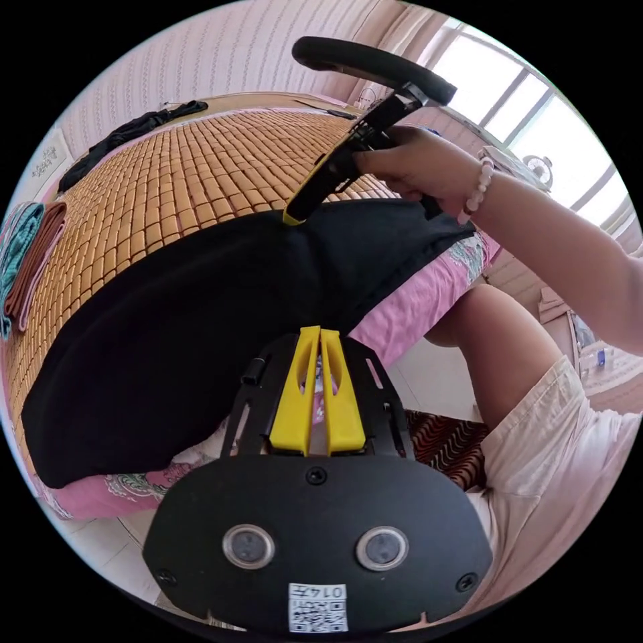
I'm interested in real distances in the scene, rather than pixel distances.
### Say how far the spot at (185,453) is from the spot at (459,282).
544 millimetres

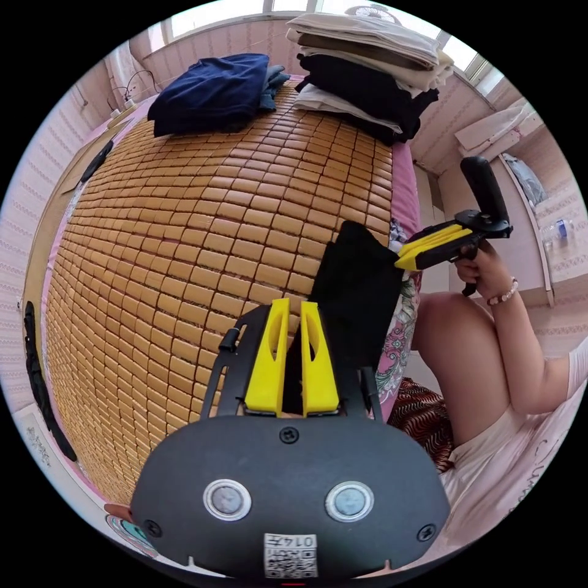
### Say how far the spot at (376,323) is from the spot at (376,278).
67 millimetres

